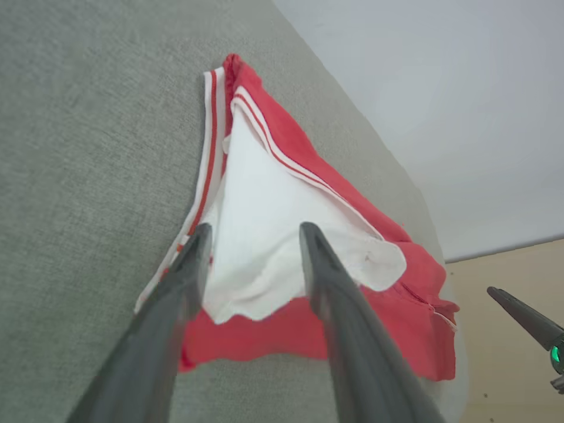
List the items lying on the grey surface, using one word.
Clothing
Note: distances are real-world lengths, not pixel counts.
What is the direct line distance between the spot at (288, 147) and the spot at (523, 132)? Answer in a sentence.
The actual distance between the spot at (288, 147) and the spot at (523, 132) is close to 33.0 inches.
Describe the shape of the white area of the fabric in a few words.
Roughly triangular, with uneven edges
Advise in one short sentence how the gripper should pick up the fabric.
Pinch a raised fold or edge gently and lift slowly so it doesn't slip.
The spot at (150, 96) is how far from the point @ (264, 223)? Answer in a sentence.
A straight line from the point @ (264, 223) to the spot at (150, 96) would be 4.0 inches long.
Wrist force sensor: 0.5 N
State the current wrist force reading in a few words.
0.5 N
